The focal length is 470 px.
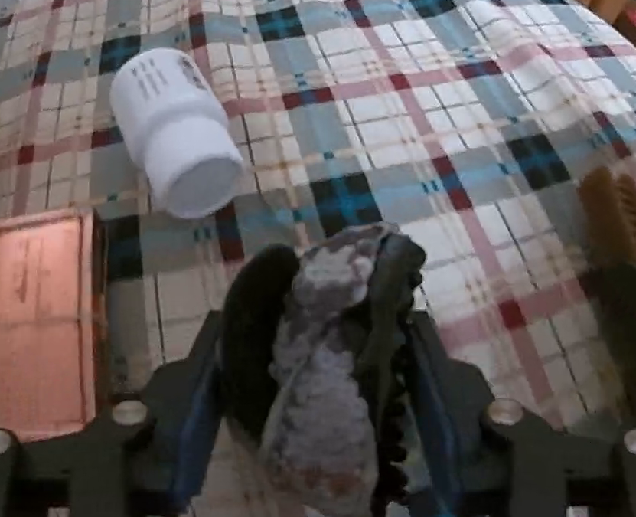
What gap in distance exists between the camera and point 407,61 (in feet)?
0.641

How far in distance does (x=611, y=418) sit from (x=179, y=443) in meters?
0.129

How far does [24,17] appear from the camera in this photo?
0.202m

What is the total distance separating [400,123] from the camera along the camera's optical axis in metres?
0.179

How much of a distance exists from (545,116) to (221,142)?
5.43 inches

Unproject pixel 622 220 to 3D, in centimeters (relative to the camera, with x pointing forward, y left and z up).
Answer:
(13.4, -10.3, 1.0)

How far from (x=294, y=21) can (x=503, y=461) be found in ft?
0.680

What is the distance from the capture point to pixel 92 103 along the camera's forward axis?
0.181 meters

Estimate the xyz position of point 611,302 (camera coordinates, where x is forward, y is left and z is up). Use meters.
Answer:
(0.130, -0.094, -0.017)

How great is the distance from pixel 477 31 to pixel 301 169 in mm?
120

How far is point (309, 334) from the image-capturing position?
102 mm

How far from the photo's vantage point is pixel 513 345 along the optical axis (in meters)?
0.138

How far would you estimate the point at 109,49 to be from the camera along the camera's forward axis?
0.196 meters

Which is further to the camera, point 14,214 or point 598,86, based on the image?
point 598,86

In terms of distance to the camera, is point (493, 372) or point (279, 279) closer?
point (279, 279)

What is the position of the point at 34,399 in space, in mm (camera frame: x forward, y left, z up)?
(110, 79, -42)

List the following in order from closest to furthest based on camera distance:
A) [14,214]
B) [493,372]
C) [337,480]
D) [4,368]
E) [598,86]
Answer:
[337,480]
[4,368]
[493,372]
[14,214]
[598,86]

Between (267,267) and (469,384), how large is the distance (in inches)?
1.95

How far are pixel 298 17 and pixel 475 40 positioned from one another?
0.089 m

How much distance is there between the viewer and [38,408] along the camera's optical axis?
4.29 inches

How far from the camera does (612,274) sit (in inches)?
5.13

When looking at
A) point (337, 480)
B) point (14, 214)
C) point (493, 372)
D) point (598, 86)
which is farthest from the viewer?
point (598, 86)

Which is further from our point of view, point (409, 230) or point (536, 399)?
point (409, 230)
